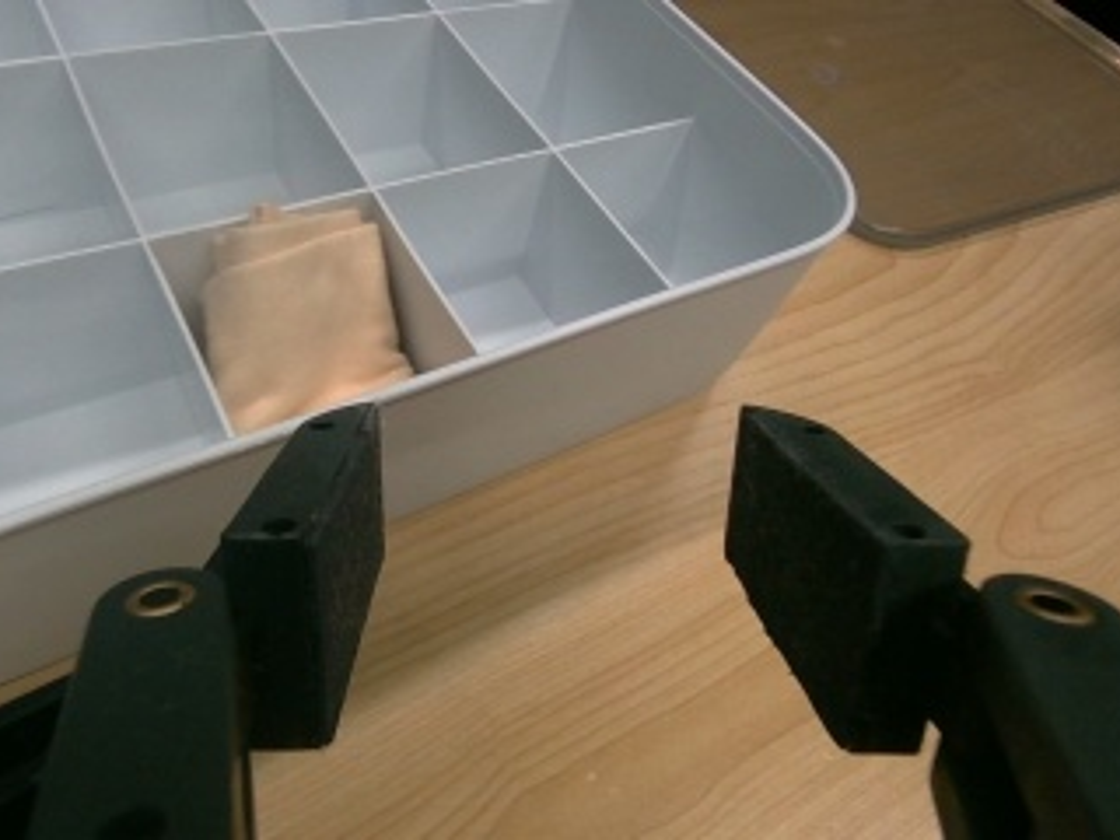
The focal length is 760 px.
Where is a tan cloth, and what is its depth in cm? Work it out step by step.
Location: (299, 306)
Edge pixels: (208, 329), (385, 286)
Span in the image = √((385 − 208)² + (329 − 286)²) = 182 px
Real span ≈ 4.8 cm
Distance from the camera = focal length × real span ÷ span in the image = 760 × 4.8 ÷ 182 = 20.0 cm
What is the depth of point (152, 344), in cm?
21.3
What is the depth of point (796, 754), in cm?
20.2
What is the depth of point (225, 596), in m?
0.07
